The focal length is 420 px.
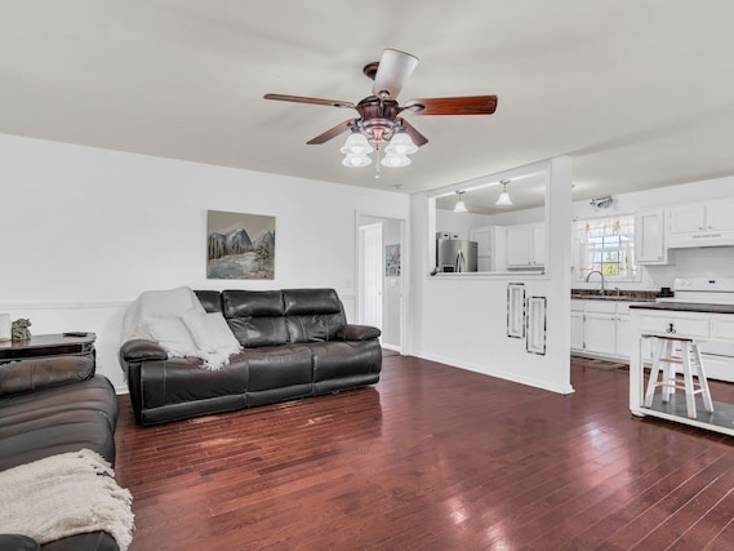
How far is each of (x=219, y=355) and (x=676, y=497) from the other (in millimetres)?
3171

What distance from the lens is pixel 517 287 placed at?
4779mm

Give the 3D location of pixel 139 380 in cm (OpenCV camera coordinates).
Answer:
(-172, 79, 313)

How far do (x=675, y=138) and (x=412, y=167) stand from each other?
2380 mm

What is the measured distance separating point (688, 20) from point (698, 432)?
284 centimetres

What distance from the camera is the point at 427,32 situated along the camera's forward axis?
212 cm

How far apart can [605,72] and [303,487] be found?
297cm

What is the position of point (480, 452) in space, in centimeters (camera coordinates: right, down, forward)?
(74, 116, 280)

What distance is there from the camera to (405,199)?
621cm

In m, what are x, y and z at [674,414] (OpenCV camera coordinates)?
(2.43, 1.10, 3.43)

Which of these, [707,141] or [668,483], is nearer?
[668,483]

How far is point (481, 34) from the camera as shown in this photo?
2137 millimetres

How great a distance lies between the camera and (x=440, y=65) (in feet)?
7.99

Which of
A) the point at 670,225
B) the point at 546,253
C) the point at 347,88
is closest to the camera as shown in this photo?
the point at 347,88

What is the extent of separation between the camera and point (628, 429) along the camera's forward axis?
3.30m

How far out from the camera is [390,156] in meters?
2.54

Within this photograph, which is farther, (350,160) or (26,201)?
(26,201)

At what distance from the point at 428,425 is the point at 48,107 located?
370 cm

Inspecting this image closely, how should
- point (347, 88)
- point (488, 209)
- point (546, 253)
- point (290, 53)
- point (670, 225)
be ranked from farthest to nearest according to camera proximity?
1. point (488, 209)
2. point (670, 225)
3. point (546, 253)
4. point (347, 88)
5. point (290, 53)

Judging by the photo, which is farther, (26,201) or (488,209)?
(488,209)

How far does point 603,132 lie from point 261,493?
3721 millimetres

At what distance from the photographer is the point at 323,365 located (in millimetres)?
3987

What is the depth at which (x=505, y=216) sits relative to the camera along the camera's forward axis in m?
7.87
